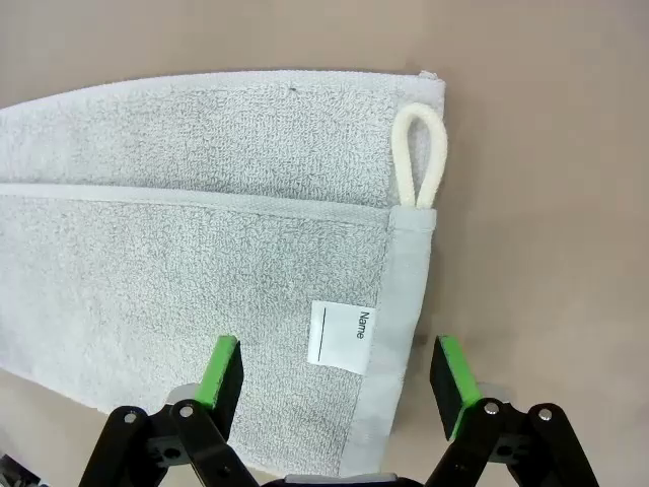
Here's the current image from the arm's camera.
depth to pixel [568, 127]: 11.5 cm.
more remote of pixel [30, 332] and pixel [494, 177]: Pixel [30, 332].
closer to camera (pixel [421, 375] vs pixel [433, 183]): Pixel [433, 183].
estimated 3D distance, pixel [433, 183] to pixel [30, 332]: 28.2 cm.
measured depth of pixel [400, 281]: 14.3 cm.
